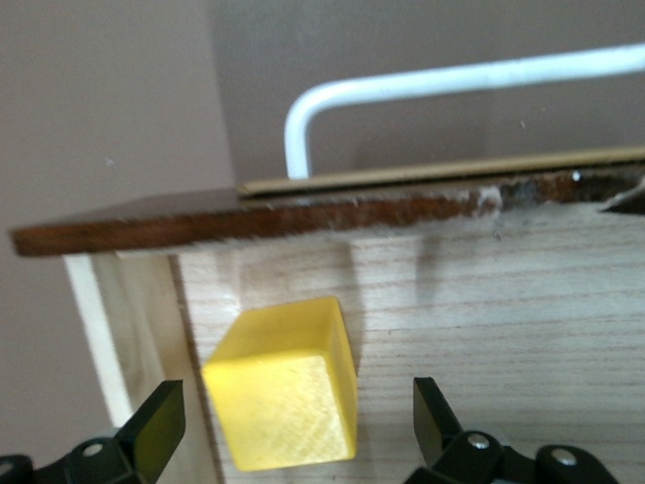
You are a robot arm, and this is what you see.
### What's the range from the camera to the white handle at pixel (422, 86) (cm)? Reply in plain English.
The camera is separated from the white handle at pixel (422, 86) by 24.4 cm.

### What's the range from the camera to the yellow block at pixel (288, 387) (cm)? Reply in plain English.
The camera is separated from the yellow block at pixel (288, 387) by 13.2 cm.

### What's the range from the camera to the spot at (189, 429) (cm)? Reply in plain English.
The camera is separated from the spot at (189, 429) by 18.8 cm.

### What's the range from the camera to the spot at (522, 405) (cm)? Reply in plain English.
The camera is separated from the spot at (522, 405) by 19.2 cm.

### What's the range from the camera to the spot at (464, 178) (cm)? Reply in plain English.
The camera is separated from the spot at (464, 178) by 10.9 cm.

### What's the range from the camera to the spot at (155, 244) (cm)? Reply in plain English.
The camera is separated from the spot at (155, 244) by 11.2 cm.

